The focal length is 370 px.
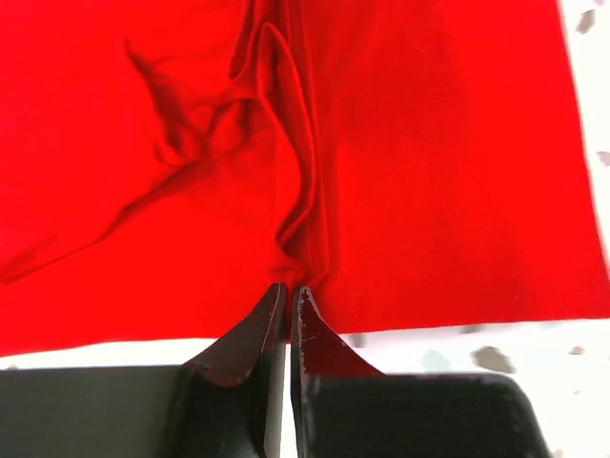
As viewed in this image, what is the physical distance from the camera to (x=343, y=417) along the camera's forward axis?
0.101 ft

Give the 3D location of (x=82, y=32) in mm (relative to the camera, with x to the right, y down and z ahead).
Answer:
(-144, -125, 231)

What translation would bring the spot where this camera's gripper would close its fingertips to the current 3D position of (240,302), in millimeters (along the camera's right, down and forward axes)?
(-30, 14, 51)

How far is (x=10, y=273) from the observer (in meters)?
0.227

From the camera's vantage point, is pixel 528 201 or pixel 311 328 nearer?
pixel 311 328

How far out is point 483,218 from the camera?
0.602ft

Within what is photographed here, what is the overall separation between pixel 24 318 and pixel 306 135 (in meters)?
0.206

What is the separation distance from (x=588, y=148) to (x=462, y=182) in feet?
0.211

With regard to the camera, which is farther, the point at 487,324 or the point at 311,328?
the point at 487,324

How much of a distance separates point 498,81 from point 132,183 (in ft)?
0.674

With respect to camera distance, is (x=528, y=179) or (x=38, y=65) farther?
(x=38, y=65)

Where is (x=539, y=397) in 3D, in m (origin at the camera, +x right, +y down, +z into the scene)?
(0.112, 0.081, 0.180)

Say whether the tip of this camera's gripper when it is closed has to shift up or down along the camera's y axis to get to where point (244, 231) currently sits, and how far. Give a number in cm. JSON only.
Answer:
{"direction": "up", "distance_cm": 2.5}

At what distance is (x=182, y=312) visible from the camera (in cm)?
21.0

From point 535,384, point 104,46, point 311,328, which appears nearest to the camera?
point 311,328

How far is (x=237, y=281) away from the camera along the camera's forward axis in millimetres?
201

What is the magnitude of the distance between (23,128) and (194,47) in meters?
0.127

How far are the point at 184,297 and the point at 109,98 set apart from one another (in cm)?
12.9

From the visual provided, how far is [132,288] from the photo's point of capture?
217 mm

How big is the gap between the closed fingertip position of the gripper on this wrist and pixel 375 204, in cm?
7.0

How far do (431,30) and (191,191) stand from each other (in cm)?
15.7

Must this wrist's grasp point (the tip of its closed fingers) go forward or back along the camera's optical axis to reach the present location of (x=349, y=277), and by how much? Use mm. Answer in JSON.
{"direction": "forward", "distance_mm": 40}

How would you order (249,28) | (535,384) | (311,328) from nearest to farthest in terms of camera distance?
(311,328) < (535,384) < (249,28)

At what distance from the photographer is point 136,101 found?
0.705 ft

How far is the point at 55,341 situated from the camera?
0.736 ft

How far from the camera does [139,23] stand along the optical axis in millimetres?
222

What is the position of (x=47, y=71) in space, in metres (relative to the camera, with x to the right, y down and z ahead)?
(-0.169, -0.103, 0.235)
